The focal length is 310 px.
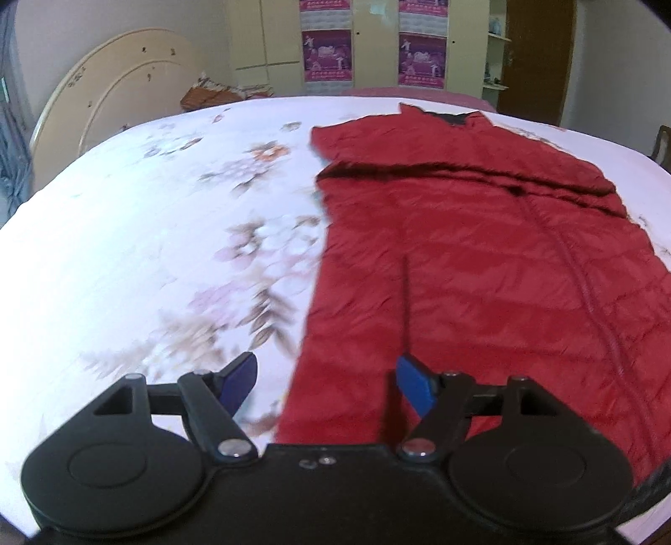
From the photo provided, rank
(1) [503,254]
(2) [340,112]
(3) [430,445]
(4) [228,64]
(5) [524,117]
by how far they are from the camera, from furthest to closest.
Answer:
(5) [524,117], (4) [228,64], (2) [340,112], (1) [503,254], (3) [430,445]

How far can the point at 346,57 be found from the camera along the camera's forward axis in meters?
1.93

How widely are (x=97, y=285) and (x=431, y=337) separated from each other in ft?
0.95

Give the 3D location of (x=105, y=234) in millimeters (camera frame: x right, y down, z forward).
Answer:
(-264, -62, 292)

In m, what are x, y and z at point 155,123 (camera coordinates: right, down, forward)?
(-0.443, -0.410, 0.615)

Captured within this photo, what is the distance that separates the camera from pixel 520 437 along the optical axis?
0.189 ft

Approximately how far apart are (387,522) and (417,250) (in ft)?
0.70

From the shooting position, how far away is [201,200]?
32.7 cm

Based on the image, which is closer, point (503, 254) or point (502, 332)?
point (502, 332)

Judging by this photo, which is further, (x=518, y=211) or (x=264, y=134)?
(x=264, y=134)

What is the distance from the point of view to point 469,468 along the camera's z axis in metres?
0.05

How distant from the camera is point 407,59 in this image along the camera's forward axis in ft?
6.23

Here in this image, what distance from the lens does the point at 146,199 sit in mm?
341

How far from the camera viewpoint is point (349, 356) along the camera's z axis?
17.8 cm

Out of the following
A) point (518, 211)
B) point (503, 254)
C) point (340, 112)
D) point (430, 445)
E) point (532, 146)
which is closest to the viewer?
point (430, 445)

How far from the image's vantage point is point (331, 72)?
2.02m

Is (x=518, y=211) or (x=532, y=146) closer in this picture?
(x=518, y=211)

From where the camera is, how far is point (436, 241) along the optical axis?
0.24m

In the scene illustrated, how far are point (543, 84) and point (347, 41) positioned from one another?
2.03 metres

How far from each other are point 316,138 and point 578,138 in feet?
2.35

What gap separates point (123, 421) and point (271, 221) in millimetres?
251

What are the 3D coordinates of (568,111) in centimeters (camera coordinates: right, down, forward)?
(251.3, -187.4, 223.4)

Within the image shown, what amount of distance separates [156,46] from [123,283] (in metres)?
1.58
